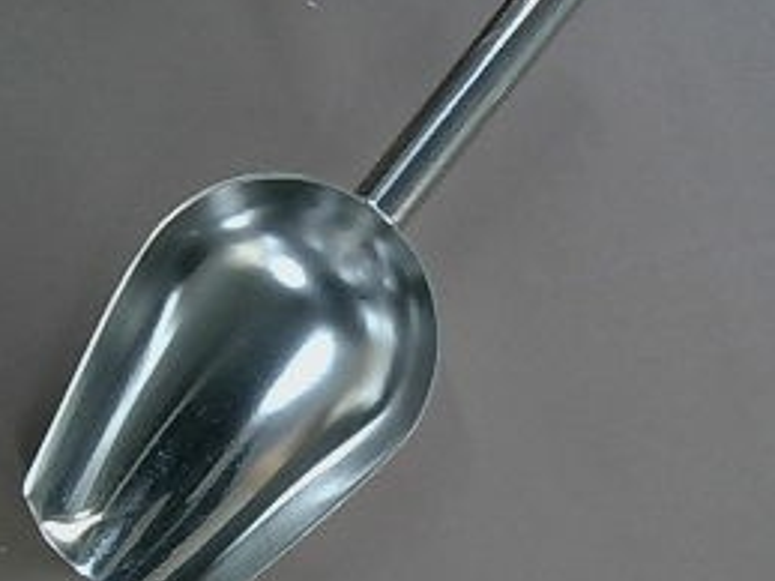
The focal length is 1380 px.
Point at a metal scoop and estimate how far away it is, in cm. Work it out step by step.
Pixel: (258, 363)
Endpoints: (241, 178), (431, 369)
Span in pixels = sqrt((431 - 241)**2 + (369 - 178)**2) = 269 px
Physical span ~ 7.9 cm
Distance = focal length * physical span / span in pixels = 1380 * 7.9 / 269 = 40.5 cm
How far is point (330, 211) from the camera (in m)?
0.410
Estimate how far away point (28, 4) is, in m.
0.443
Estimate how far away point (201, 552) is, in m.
0.427
